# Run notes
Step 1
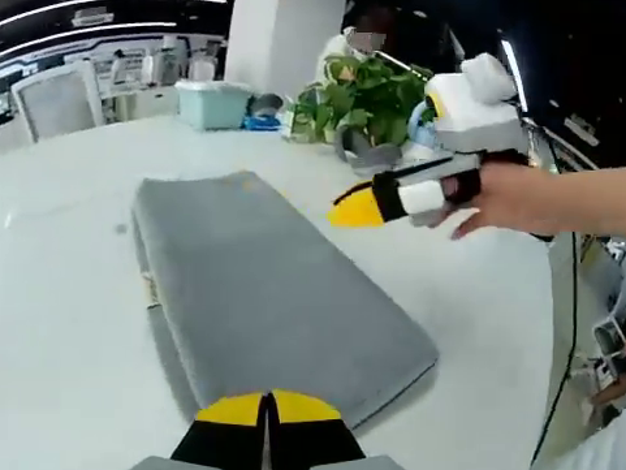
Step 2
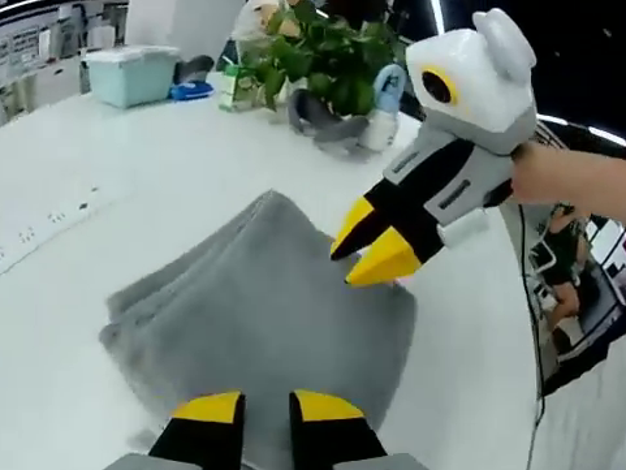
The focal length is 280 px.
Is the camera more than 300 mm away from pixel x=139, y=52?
Yep
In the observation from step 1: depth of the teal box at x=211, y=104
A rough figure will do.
649 mm
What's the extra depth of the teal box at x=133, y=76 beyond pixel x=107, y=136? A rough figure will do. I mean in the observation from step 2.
70 mm
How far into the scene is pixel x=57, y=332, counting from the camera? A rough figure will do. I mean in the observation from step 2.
123 mm
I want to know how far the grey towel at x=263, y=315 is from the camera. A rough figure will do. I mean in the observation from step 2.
166 mm
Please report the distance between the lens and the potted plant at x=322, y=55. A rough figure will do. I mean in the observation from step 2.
465 mm
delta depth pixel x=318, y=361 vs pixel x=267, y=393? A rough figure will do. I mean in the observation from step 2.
32 mm
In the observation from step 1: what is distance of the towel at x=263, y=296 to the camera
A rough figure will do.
197 mm
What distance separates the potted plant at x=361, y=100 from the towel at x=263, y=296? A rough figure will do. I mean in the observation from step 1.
548 mm
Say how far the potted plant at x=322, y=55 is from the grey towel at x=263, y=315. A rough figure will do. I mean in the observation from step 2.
511 mm
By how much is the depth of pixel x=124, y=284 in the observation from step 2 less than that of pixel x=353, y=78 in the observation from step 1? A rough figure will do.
426 mm
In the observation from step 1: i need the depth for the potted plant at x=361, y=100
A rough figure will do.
583 mm
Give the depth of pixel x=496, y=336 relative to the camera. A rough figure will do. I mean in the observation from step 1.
245 mm
